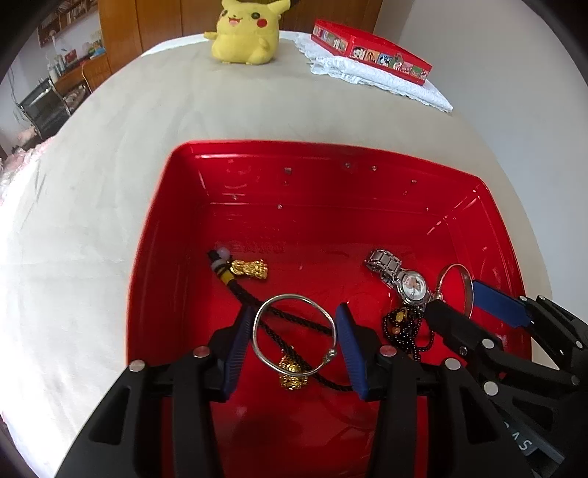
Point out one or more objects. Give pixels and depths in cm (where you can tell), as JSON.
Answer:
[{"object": "red tray", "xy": [154, 235], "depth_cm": 9.7}, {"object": "silver bangle", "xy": [294, 331]}]

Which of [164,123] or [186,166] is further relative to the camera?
[164,123]

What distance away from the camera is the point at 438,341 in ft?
0.488

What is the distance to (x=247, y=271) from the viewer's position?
0.151 m

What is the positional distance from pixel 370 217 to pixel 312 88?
247 millimetres

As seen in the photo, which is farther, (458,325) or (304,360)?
(304,360)

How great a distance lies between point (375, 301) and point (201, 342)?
12.6 cm

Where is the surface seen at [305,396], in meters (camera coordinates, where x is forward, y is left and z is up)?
(0.125, -0.007, -0.096)

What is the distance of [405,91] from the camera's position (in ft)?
1.122

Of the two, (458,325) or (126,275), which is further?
(126,275)

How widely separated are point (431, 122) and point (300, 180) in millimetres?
354

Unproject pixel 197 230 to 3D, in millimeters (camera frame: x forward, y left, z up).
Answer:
(153, 71, 14)

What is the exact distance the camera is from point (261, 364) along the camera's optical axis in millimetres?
130

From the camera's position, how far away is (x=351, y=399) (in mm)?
126

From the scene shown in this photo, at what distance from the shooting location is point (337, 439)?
11.2cm

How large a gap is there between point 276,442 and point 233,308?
98mm

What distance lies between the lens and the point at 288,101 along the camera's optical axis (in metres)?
0.257

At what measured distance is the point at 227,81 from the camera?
27.1 cm
